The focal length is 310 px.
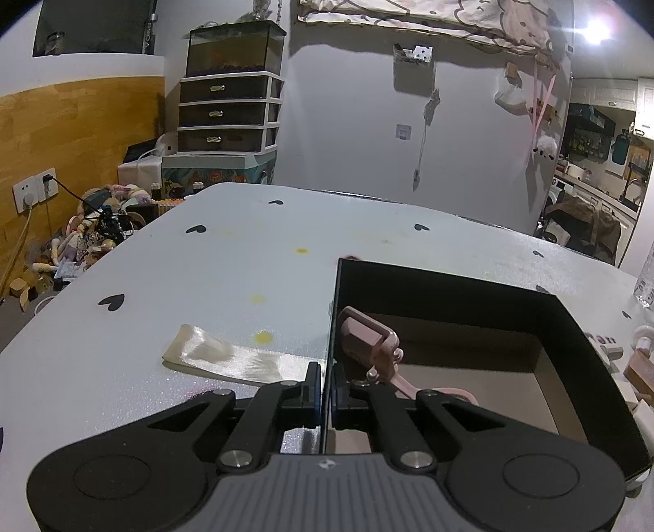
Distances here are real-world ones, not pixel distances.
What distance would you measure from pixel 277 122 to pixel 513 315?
107.9cm

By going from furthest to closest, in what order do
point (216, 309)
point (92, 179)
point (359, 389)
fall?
point (92, 179) → point (216, 309) → point (359, 389)

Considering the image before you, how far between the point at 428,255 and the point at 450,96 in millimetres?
868

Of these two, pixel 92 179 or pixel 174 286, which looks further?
pixel 92 179

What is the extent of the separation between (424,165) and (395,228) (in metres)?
0.737

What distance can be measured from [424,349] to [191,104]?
1.031m

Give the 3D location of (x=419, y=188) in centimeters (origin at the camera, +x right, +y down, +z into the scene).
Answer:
(35.9, -42.0, 107.8)

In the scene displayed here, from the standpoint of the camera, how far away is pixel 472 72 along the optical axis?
780mm

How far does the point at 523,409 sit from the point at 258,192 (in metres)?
0.531

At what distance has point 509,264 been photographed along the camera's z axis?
0.418m

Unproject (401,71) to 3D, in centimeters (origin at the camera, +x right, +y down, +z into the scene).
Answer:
(26.6, -80.7, 83.8)

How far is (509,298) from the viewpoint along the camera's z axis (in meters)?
0.216

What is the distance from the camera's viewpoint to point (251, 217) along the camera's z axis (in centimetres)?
43.8

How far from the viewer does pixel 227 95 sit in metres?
0.781

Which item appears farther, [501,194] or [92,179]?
[501,194]

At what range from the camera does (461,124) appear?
909mm

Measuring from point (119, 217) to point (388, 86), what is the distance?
0.972 metres

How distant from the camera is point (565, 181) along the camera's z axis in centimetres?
197.6

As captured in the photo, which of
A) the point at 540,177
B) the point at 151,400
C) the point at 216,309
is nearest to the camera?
the point at 151,400

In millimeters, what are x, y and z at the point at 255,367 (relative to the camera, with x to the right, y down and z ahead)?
(-49, 48, 205)

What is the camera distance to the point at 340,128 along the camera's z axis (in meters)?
1.005

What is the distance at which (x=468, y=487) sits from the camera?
0.043 meters

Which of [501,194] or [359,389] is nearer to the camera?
[359,389]
